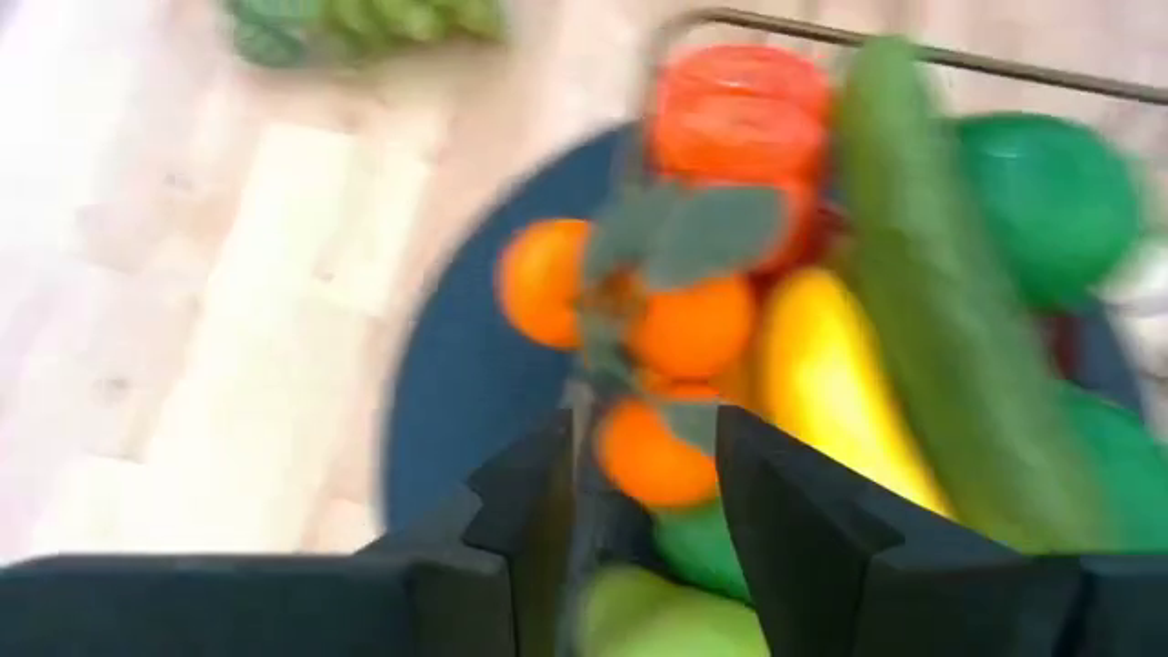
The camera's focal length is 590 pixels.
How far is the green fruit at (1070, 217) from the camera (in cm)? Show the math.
Real span ~ 6.1 cm
Edges: (1019, 114), (1101, 279)
Apparent span = sqrt((1101 - 1019)**2 + (279 - 114)**2) = 184 px
Distance = focal length * real span / apparent span = 590 * 6.1 / 184 = 19.6 cm
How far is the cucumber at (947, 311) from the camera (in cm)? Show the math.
Real span ~ 3.9 cm
Edges: (879, 340), (1012, 285)
Apparent span = sqrt((1012 - 879)**2 + (340 - 285)**2) = 144 px
Distance = focal length * real span / apparent span = 590 * 3.9 / 144 = 16.0 cm
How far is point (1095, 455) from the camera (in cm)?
18.0
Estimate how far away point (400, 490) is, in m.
0.287
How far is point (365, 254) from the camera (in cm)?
31.8
